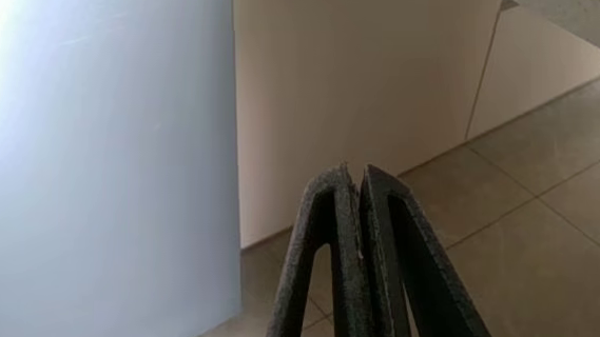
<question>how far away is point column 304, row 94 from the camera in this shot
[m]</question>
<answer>Maybe 1.12 m.</answer>
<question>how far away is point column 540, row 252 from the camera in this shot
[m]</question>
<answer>Maybe 1.38 m.</answer>
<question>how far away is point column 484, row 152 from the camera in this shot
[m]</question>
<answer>Maybe 1.60 m.</answer>
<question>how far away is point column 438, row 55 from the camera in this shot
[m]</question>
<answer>Maybe 1.27 m.</answer>
